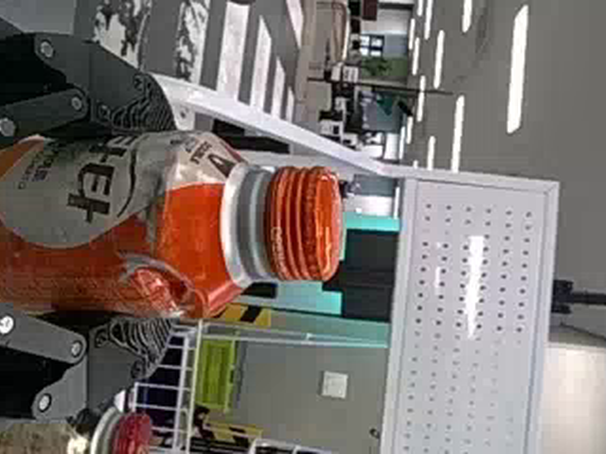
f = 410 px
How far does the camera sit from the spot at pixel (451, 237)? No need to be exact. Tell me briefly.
Roughly 50 cm.

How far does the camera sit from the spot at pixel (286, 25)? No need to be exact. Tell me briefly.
Roughly 548 cm.

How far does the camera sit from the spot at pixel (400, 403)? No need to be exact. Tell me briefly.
Roughly 50 cm.

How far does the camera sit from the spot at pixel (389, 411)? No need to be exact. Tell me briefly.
Roughly 51 cm.

